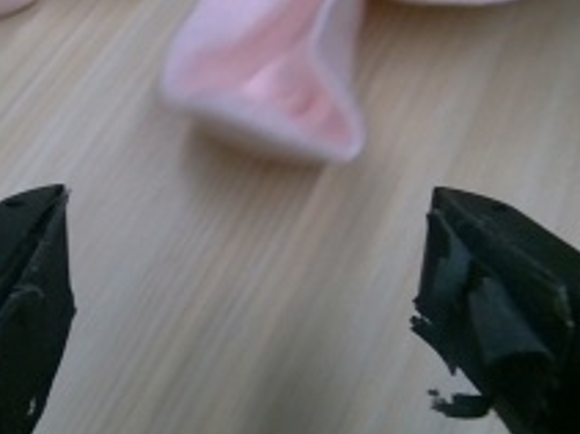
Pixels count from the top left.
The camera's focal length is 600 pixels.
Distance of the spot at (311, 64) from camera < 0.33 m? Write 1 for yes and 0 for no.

1

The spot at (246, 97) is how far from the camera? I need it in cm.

Approx. 14.6 cm.

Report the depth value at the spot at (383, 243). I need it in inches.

Approx. 6.1 in.

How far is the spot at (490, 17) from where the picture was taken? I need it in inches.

Approx. 7.4 in.

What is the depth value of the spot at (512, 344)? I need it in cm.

Approx. 8.0 cm.

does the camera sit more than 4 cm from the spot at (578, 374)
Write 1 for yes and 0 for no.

1

